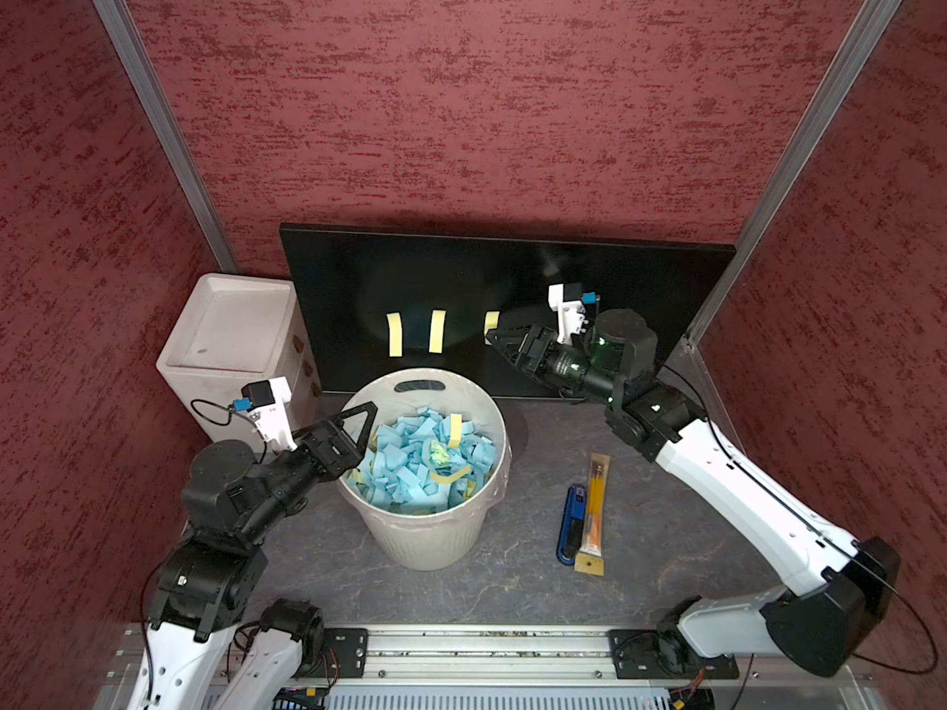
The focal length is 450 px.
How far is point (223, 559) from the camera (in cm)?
44.4
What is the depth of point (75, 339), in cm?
66.4
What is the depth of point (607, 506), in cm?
91.7
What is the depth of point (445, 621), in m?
0.79
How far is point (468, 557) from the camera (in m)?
0.86
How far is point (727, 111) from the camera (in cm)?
84.2
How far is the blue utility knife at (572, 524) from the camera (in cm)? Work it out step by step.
Actual size ≈ 15.0 cm
Edges: (565, 563), (578, 484)
Apparent size = sqrt((578 - 565)^2 + (563 - 484)^2) = 80 px
Distance from the camera = focal length * actual size / apparent size = 450 * 15.0 / 80 = 84.4 cm
